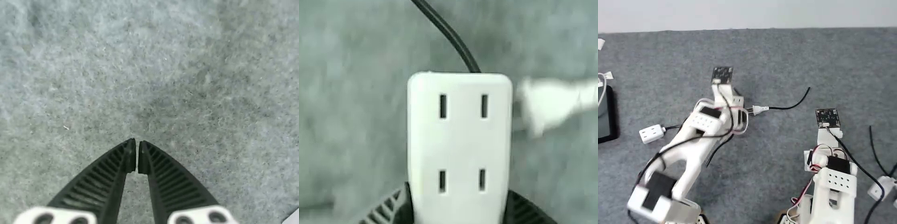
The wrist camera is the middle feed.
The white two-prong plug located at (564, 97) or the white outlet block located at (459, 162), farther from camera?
white two-prong plug
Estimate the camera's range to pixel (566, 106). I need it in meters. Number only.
0.159
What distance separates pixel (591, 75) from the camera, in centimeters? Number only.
17.8
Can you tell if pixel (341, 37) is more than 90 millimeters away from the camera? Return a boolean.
True
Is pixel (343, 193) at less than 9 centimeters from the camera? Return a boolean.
False
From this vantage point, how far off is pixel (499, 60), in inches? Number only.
6.7
